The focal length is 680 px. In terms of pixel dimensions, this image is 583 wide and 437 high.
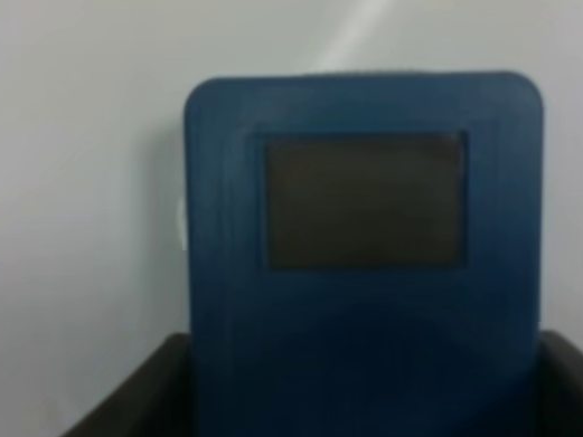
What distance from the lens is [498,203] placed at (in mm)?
94

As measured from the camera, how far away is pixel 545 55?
0.121 metres

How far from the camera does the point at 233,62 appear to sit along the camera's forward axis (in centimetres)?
12.4

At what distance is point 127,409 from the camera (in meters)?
0.087

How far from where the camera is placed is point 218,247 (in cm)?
9.5

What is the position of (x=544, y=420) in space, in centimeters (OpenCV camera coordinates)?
(3.6, 2.9, 9.6)

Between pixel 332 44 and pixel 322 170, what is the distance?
0.126 ft

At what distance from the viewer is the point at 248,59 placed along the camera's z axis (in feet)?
0.406

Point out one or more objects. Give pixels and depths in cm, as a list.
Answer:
- eraser (365,199): 9.4 cm

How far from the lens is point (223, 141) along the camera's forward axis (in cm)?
9.4

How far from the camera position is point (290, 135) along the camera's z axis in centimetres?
9.4

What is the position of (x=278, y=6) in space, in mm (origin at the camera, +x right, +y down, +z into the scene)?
(-2, -38, 123)

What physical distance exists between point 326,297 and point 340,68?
47mm

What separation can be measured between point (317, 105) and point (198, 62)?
0.039m

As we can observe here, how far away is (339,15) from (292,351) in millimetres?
62
